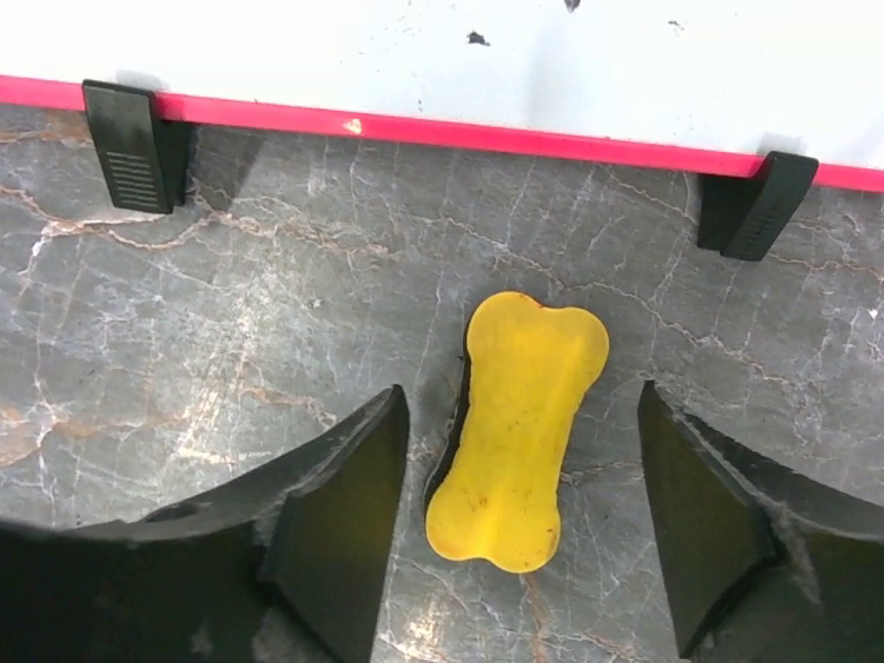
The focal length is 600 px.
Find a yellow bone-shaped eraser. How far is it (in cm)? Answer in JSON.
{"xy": [514, 428], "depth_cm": 15.6}
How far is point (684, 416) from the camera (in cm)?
12.1
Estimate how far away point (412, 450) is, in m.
0.171
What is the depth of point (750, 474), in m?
0.092
